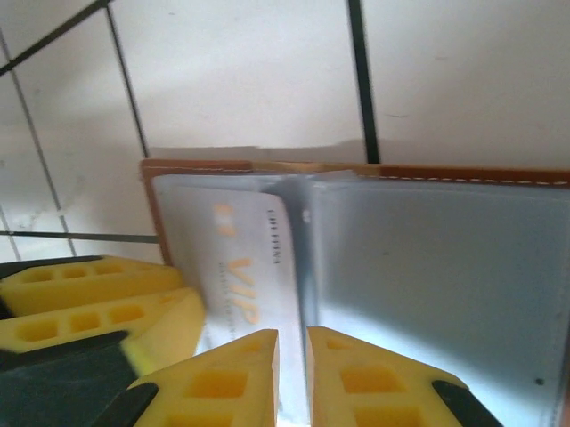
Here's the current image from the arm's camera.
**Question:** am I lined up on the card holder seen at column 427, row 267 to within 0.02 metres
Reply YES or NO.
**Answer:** NO

